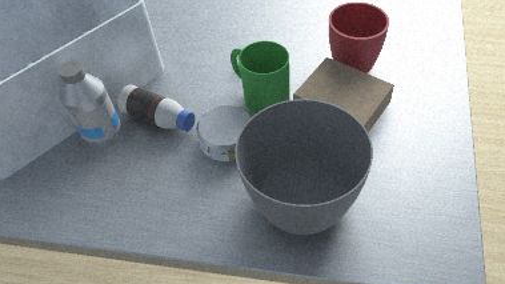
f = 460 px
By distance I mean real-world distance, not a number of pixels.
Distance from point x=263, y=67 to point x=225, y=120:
0.125 m
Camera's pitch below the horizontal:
49 degrees
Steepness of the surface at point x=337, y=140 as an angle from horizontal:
78 degrees
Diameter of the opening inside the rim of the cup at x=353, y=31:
0.087 m
